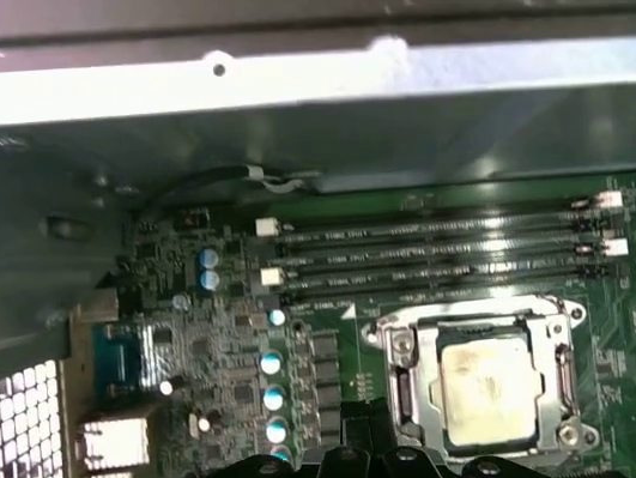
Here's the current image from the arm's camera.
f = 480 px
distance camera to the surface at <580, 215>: 8.2in.
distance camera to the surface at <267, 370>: 7.9in.
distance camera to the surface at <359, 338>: 8.2in.
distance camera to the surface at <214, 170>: 6.1in.
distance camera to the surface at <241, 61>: 2.5in.
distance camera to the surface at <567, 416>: 8.1in.
